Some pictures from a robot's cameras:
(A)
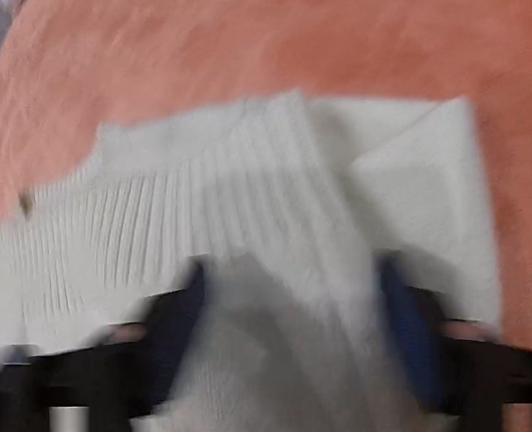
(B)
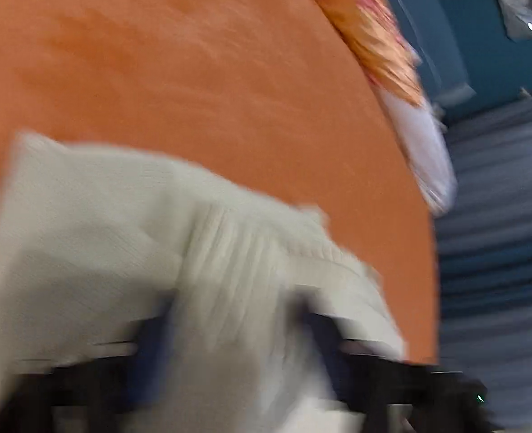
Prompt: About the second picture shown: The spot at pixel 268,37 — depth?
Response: 0.314 m

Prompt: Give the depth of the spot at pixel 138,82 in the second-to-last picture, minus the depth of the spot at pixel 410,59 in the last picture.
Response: -0.542 m

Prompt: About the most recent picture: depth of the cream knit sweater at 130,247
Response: 0.118 m

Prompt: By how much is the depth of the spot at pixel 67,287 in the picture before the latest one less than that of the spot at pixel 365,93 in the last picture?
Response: 0.462 m

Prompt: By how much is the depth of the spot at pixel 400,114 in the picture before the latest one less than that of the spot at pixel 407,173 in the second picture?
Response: 0.755 m

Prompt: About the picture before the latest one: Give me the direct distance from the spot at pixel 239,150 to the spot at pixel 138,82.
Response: 0.152 m

